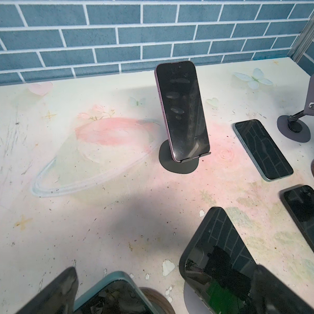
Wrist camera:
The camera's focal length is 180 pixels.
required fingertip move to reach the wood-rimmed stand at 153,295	1.1cm left, 16.1cm down and 8.4cm forward.
